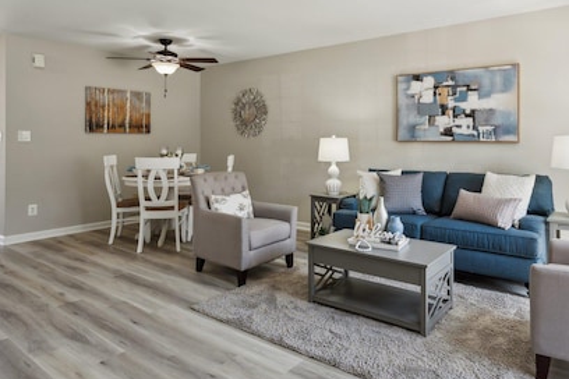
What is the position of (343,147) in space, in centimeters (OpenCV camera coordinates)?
(69, -50, 474)

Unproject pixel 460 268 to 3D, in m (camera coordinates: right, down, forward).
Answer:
(1.48, 0.65, 3.47)

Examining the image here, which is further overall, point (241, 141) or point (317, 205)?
point (241, 141)

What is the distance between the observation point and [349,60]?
200 inches

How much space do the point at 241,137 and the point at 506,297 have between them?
14.2ft

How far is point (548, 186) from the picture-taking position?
11.9 feet

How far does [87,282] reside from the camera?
147 inches

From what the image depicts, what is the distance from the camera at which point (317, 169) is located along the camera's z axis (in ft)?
18.2

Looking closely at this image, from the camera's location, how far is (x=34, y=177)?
17.4 ft

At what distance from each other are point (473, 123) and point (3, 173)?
17.4 feet

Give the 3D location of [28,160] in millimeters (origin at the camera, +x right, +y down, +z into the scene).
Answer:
(-3054, -366, 5239)

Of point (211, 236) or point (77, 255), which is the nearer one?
point (211, 236)

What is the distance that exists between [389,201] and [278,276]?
4.27ft

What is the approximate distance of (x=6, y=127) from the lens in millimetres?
4982

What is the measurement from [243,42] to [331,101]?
4.38 ft

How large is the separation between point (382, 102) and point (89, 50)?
3917 millimetres

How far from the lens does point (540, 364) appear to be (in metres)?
2.10

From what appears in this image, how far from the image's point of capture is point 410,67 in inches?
180

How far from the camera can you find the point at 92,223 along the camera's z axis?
19.4ft

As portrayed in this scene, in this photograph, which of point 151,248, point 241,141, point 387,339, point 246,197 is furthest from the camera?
point 241,141

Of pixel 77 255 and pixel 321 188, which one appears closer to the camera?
pixel 77 255

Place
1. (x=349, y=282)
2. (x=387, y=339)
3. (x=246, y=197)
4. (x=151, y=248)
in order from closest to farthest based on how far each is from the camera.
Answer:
(x=387, y=339), (x=349, y=282), (x=246, y=197), (x=151, y=248)

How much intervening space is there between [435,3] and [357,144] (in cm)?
196
